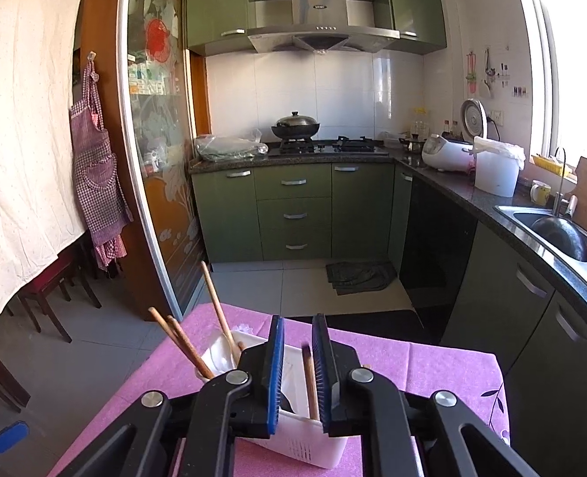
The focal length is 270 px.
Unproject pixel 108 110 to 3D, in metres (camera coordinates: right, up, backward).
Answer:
(-0.818, 0.590, -0.911)

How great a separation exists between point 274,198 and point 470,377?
1.502 m

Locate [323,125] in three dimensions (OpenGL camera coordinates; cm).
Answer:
(22.7, 88.2, -198.2)

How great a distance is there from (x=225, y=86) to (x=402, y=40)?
4.399 feet

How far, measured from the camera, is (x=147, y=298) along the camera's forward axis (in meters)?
1.378

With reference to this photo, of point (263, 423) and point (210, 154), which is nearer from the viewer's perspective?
point (263, 423)

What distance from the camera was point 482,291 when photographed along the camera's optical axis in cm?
74.0

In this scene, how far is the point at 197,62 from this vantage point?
1.623 metres

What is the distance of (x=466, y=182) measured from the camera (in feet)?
3.395

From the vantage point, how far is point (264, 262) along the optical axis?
2.000 m

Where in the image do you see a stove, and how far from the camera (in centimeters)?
[323, 145], 167.8 centimeters

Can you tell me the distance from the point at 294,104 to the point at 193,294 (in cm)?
154.9

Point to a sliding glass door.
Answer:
[155, 167]

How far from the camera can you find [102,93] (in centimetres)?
87.9

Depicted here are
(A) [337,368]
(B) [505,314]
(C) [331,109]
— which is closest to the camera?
(A) [337,368]

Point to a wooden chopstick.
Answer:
(310, 383)

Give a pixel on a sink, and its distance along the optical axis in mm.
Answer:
(526,218), 681 mm

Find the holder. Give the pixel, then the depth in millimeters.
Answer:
[297, 436], 192 millimeters

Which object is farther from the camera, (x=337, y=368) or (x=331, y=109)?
(x=331, y=109)

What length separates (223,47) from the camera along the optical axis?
1528 millimetres

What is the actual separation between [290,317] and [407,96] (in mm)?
1899

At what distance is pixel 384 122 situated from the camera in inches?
76.94
